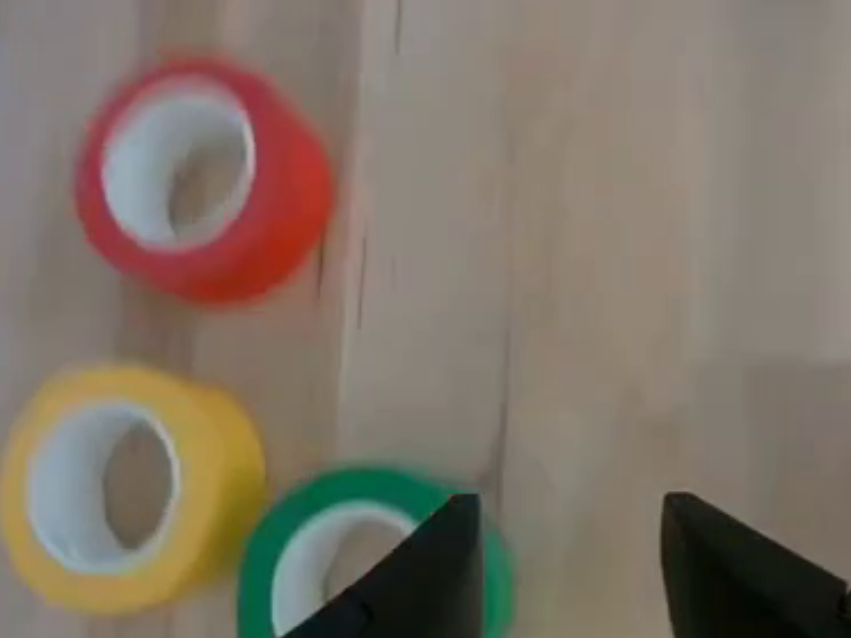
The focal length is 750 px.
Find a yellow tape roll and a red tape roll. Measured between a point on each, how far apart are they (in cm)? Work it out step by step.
Yellow tape roll: at (92, 575), depth ≈ 17.6 cm
Red tape roll: at (193, 104), depth ≈ 19.4 cm
Difference in the image plane ≈ 12.1 cm
Depth difference = 19.4 - 17.6 = 1.8 cm
Total distance = sqrt(difference in the image plane^2 + depth difference^2) = sqrt(12.1^2 + 1.8^2) = 12.2 cm
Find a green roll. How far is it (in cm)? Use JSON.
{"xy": [355, 495], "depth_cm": 17.9}
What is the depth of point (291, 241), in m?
0.193
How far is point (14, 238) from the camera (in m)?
0.217
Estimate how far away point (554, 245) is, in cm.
18.9
